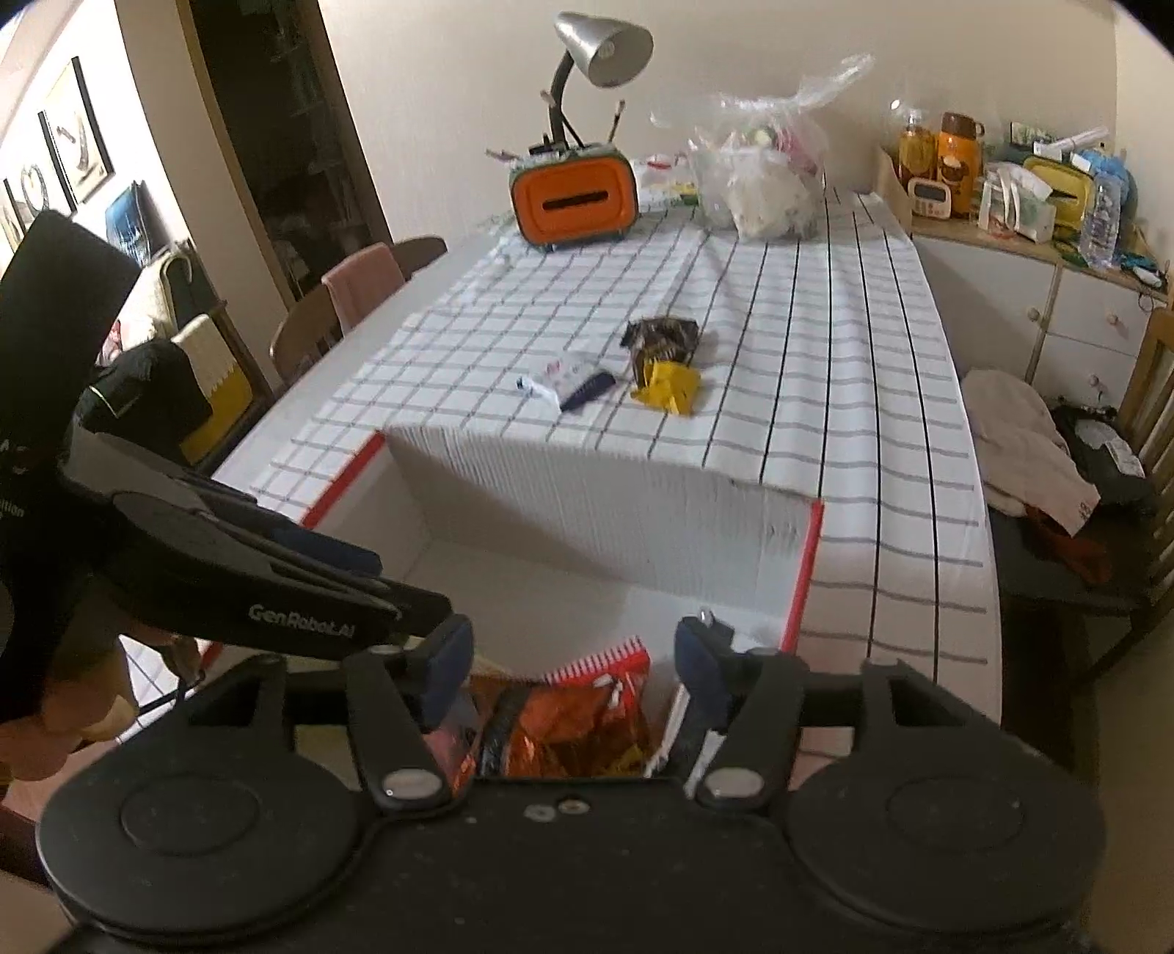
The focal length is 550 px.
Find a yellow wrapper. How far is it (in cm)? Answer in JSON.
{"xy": [668, 386], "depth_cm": 47.3}
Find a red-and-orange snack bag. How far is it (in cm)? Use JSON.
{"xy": [587, 726], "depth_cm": 23.2}
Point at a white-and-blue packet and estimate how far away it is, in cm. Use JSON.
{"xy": [573, 382], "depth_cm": 51.3}
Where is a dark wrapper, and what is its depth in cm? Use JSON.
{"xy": [660, 338], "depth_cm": 50.5}
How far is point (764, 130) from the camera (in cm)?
62.4
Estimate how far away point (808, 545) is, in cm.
22.7
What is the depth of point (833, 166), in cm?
88.4
